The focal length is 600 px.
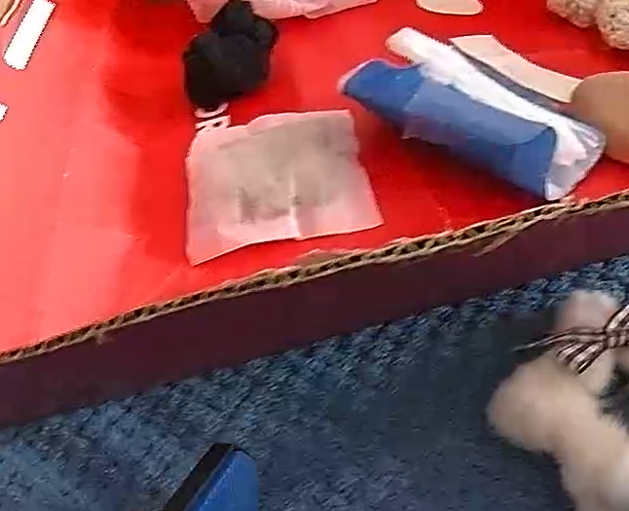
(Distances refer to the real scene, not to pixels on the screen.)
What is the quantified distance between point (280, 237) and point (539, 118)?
0.08 metres

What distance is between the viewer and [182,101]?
23.9cm

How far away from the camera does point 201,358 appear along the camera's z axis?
0.14 metres

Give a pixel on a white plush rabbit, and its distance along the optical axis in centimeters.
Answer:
(618, 432), 11.0 centimeters

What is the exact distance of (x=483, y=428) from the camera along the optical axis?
12.9cm

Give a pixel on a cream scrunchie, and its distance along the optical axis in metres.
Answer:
(628, 4), 0.221 metres

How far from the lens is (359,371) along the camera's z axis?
0.14 meters

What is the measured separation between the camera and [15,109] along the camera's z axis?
0.669 ft

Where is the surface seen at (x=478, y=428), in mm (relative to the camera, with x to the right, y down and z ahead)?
(36, 40, 130)

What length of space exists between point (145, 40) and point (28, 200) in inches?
5.24

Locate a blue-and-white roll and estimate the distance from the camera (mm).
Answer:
[473, 123], 165 mm

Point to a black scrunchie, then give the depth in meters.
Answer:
[230,50], 0.217 meters

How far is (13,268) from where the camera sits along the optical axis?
16.0 cm

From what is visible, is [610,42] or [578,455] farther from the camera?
[610,42]

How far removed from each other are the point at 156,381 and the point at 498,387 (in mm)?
83

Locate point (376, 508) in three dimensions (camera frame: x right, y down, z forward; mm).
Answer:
(11, 54, 121)

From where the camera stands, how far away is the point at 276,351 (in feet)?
0.48

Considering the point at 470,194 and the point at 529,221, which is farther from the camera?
the point at 470,194

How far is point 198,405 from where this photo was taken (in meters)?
0.14

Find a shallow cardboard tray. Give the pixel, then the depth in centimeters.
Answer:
[394, 247], 11.4 centimeters

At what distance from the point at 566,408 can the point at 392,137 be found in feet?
0.36

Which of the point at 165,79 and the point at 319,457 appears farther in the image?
the point at 165,79
